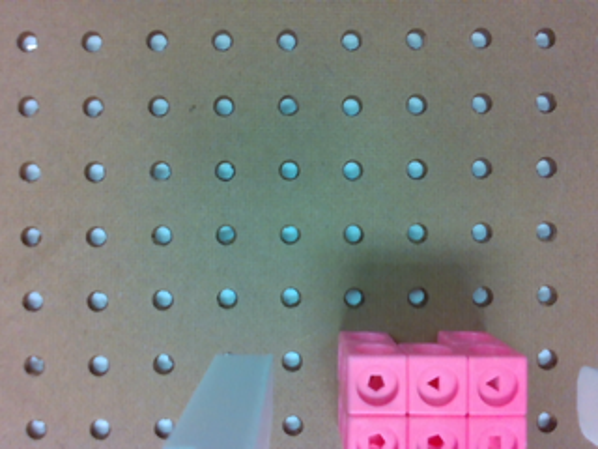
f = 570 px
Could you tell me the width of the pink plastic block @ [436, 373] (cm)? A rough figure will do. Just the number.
2

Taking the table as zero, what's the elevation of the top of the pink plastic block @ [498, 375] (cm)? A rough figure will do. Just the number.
4

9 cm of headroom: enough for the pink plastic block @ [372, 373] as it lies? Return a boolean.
true

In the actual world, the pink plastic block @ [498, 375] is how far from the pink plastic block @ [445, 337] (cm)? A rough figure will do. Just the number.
3

